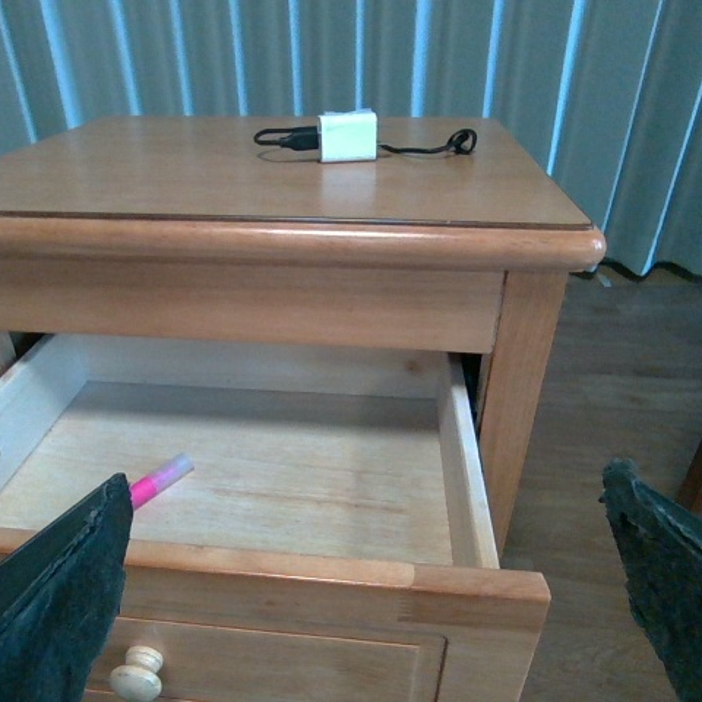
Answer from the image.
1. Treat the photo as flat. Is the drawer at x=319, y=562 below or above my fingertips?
below
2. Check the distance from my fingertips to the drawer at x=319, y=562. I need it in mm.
165mm
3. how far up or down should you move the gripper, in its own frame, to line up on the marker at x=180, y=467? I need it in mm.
231mm down
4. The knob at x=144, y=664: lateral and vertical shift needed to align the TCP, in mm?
89mm to the left, 197mm down
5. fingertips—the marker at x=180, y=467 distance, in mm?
376mm
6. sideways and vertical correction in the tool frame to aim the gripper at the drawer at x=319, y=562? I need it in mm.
5mm to the left, 133mm down
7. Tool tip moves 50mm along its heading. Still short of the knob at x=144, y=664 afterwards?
yes
